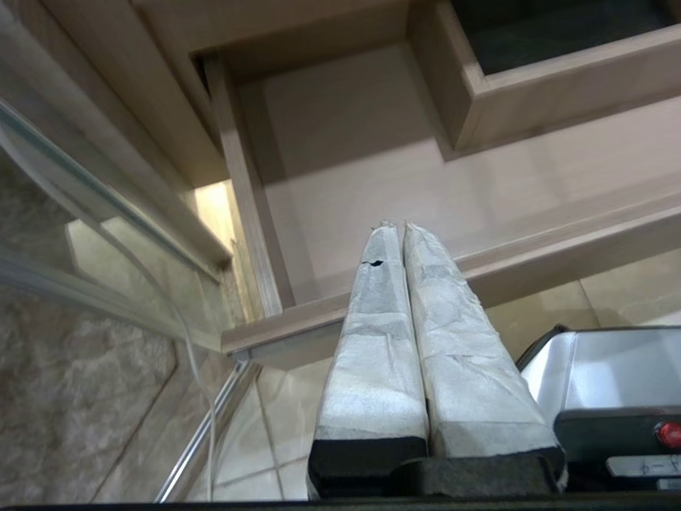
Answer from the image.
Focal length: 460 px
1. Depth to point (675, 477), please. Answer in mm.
476 millimetres
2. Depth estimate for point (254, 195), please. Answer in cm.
46.2 centimetres
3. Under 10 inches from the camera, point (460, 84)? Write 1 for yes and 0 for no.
0
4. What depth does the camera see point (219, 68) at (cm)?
50.5 centimetres
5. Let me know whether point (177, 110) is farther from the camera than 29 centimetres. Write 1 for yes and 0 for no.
1
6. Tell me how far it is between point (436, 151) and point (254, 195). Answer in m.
0.264 metres
